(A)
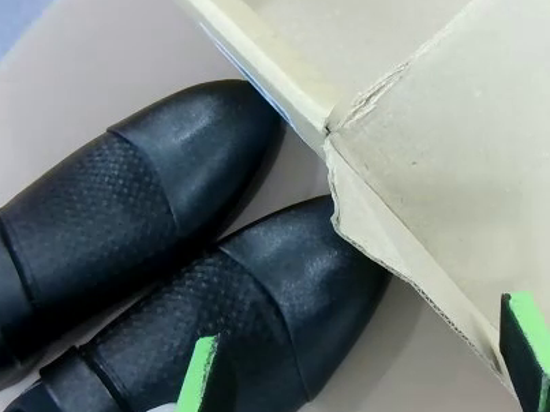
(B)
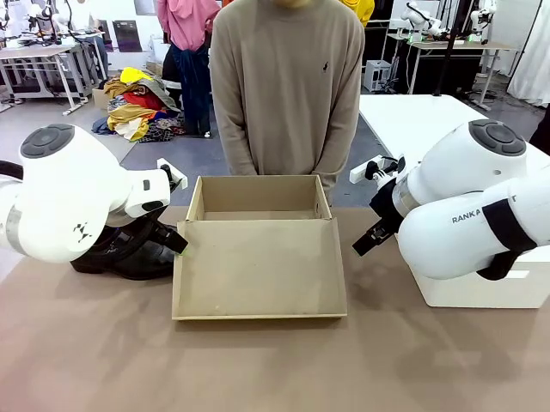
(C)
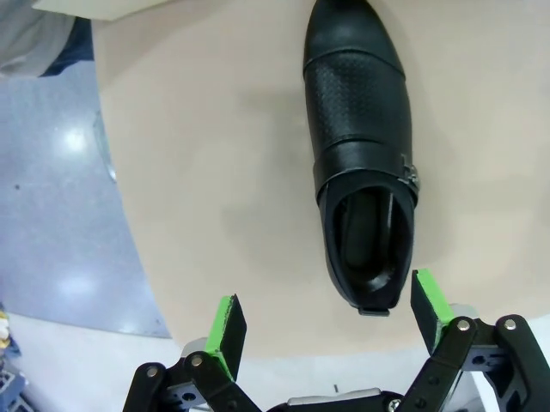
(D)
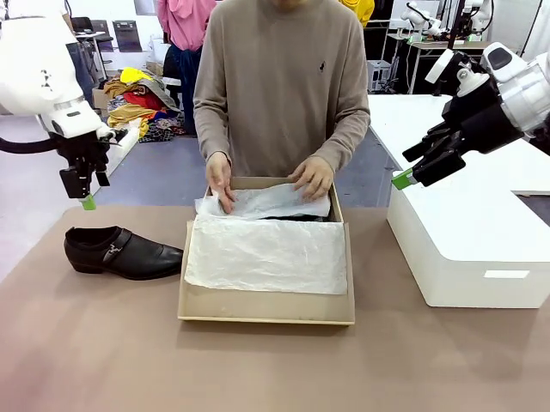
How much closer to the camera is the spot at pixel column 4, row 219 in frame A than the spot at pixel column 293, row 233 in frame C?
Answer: 4.0 inches
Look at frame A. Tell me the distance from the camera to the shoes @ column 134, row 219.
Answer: roughly 8.7 inches
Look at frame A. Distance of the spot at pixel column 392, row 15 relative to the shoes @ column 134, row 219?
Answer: roughly 6.6 inches
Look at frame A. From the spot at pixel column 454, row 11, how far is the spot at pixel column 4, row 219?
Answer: roughly 9.8 inches
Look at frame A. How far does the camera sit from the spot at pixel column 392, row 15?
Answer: roughly 9.6 inches
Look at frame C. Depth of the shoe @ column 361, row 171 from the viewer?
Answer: roughly 7.8 inches
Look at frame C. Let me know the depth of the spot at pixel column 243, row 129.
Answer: roughly 11.0 inches
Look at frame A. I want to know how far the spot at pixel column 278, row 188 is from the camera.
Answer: roughly 9.9 inches
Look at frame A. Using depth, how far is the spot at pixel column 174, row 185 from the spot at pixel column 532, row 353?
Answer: roughly 6.8 inches
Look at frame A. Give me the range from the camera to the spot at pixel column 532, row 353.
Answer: roughly 3.9 inches
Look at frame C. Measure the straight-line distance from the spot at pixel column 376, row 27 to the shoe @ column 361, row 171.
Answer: roughly 5.0 inches
